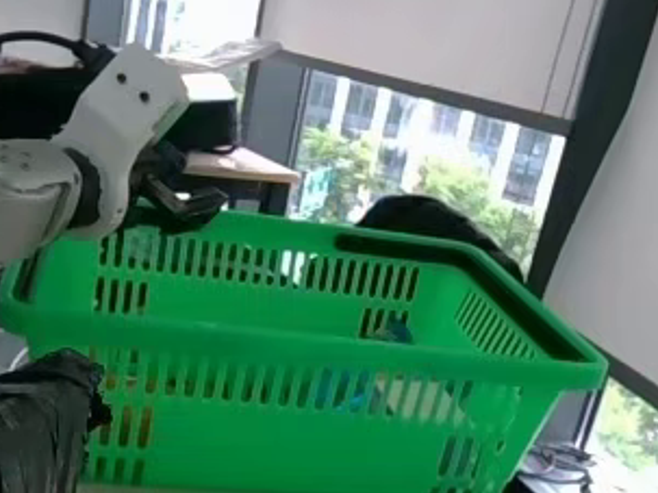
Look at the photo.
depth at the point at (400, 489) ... 58 centimetres
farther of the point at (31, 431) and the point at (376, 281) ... the point at (376, 281)
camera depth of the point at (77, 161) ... 45 centimetres
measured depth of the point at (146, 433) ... 52 centimetres
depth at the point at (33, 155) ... 43 centimetres
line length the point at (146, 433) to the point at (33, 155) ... 19 centimetres
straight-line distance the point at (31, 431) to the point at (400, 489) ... 53 centimetres
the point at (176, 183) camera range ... 58 centimetres
